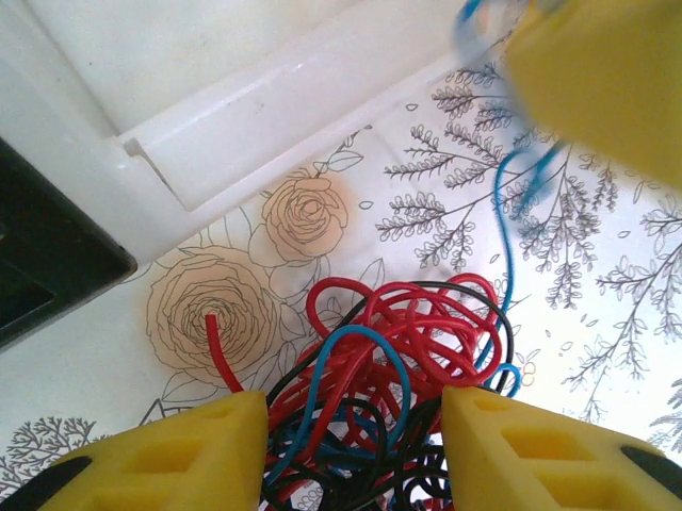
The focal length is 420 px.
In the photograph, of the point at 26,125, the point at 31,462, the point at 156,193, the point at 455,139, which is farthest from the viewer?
the point at 455,139

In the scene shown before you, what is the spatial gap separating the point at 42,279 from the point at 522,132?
5.98 inches

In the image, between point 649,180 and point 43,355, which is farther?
point 649,180

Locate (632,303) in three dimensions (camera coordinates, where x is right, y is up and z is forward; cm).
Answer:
(11.3, -1.9, 16.2)

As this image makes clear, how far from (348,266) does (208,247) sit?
44 mm

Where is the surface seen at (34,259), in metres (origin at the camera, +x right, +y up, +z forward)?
(-0.059, -0.001, 0.078)

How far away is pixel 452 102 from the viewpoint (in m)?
0.14

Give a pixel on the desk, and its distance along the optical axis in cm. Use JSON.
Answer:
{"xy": [597, 320], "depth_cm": 15.8}

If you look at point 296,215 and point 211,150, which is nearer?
point 211,150

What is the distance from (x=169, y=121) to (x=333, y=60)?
36 millimetres

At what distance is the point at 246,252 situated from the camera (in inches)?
5.04

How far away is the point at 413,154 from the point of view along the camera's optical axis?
5.56 inches

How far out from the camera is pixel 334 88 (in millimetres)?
92

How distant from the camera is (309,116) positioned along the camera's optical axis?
9.4 cm

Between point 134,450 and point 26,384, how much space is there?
0.237ft

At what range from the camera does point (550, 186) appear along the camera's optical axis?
0.504 feet

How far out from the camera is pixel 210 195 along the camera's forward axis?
92mm

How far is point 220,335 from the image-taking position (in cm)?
12.6
